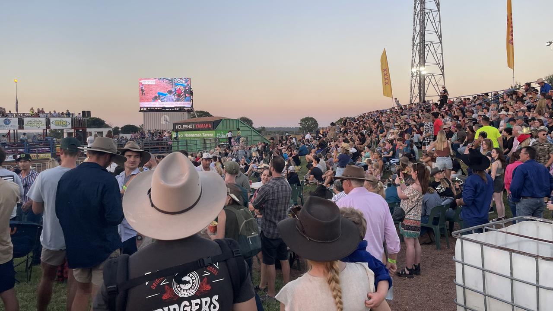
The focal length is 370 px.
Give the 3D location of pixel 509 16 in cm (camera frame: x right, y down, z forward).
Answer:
(1193, -711, 1883)

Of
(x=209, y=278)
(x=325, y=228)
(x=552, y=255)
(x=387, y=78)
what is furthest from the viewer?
(x=387, y=78)

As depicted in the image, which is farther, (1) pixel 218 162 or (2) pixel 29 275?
(1) pixel 218 162

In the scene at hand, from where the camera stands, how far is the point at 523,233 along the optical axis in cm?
327

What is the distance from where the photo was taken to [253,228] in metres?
4.05

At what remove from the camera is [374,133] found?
1989 cm

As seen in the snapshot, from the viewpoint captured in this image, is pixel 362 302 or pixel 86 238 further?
pixel 86 238

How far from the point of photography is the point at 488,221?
5824 millimetres

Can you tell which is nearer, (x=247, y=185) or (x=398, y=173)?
(x=247, y=185)

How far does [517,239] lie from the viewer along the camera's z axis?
3170mm

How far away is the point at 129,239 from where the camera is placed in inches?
173

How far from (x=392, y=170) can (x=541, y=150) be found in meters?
4.72

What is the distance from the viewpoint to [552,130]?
31.7ft

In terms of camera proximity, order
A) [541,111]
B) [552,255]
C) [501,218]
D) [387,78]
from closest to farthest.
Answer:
[552,255]
[501,218]
[541,111]
[387,78]

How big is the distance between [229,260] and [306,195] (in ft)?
32.7

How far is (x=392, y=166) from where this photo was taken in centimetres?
1197

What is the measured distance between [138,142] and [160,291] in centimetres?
2634

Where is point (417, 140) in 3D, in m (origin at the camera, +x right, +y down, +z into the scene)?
(5.29, -0.56, 13.80)

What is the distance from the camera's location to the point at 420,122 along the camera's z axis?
17.0 metres

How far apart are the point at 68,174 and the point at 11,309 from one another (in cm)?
133

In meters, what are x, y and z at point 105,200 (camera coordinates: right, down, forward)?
(-1.49, 0.39, 3.19)

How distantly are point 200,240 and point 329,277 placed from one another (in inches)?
27.3

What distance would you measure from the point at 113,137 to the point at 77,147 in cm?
3296
